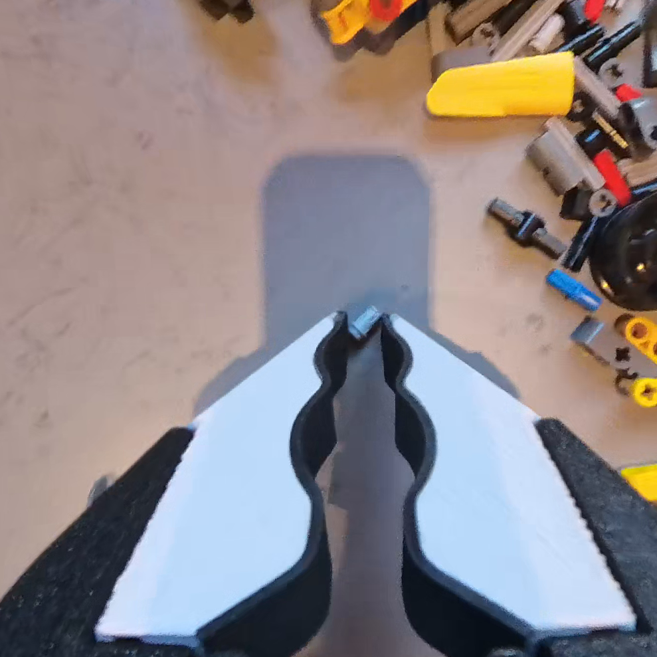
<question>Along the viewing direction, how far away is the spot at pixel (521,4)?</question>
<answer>0.149m</answer>
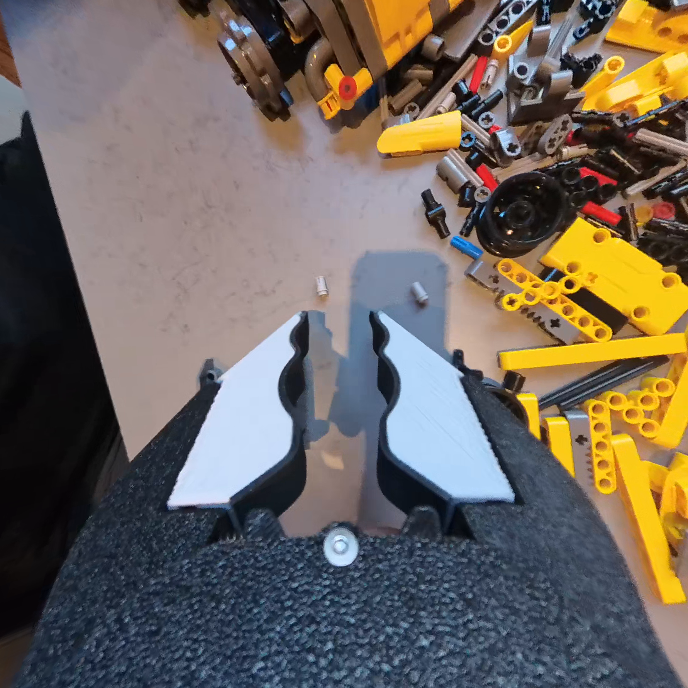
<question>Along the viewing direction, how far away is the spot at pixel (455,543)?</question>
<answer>0.052m</answer>
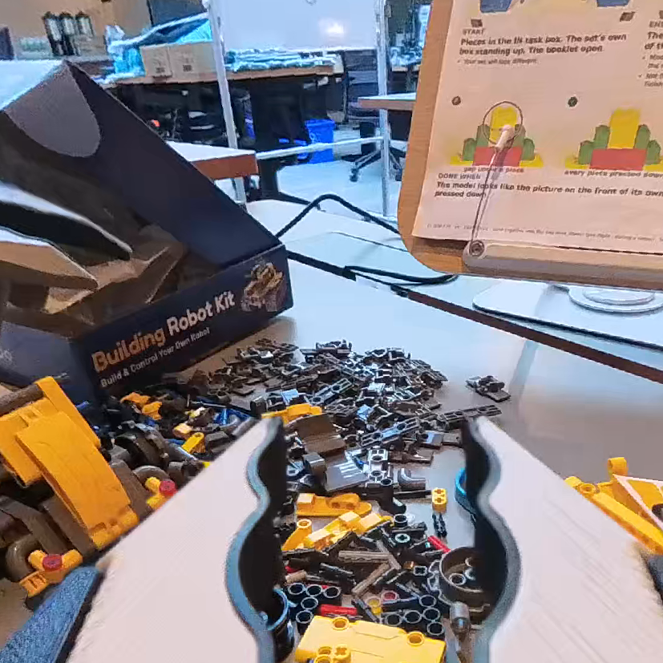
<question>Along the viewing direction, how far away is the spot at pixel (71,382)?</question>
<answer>0.466m</answer>
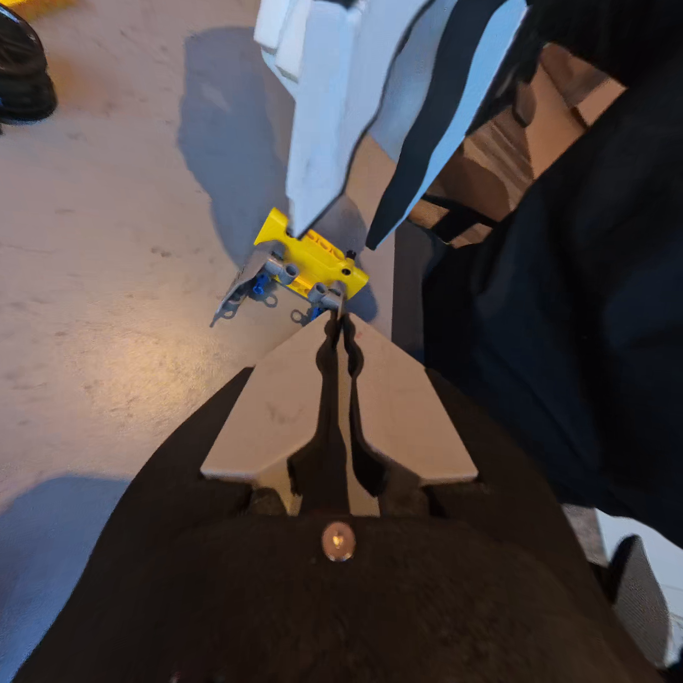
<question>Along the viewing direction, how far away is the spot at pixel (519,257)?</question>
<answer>0.262m</answer>
